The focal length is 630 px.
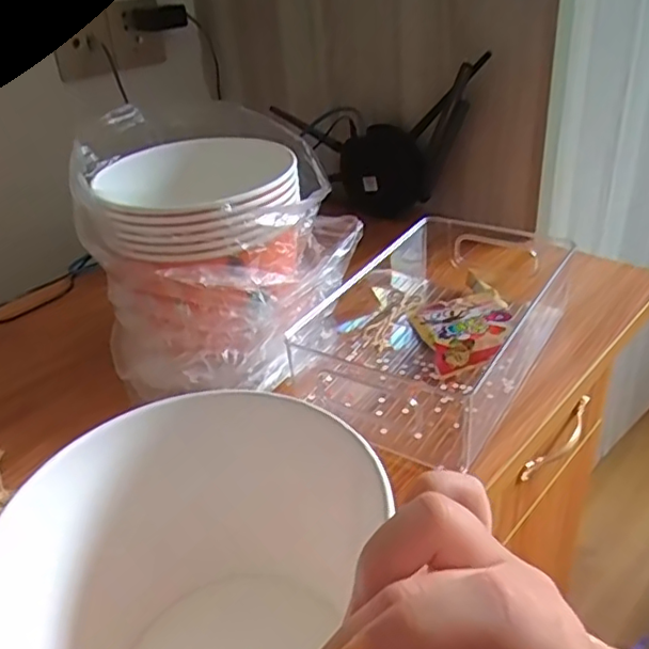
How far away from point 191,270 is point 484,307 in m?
0.266

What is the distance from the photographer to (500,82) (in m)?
0.666

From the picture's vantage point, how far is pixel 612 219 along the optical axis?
0.907 metres

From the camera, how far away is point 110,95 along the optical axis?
846mm

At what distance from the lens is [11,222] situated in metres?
0.815

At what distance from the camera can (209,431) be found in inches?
12.90

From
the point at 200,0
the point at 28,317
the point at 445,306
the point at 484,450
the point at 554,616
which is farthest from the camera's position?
the point at 200,0

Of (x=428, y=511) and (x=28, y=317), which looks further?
(x=28, y=317)

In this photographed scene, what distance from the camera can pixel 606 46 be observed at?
2.240 ft

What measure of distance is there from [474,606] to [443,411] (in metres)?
0.341

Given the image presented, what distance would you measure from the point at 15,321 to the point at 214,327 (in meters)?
0.297

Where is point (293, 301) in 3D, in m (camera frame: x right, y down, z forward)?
(-0.026, -0.019, 0.519)

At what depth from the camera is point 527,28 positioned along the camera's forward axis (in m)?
0.624

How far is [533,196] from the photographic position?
2.324 ft

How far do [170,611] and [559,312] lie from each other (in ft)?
1.393

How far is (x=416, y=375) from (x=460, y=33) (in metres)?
0.381

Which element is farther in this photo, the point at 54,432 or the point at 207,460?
the point at 54,432

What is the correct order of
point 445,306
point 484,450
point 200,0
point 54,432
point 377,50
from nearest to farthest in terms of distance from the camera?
point 484,450 < point 54,432 < point 445,306 < point 377,50 < point 200,0

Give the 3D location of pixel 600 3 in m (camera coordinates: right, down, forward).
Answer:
(0.278, -0.323, 0.633)

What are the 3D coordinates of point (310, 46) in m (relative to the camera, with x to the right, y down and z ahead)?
(-0.019, -0.368, 0.833)

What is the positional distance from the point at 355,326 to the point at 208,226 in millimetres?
198

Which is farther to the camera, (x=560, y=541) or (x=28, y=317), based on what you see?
(x=560, y=541)

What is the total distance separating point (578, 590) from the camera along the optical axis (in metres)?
1.240
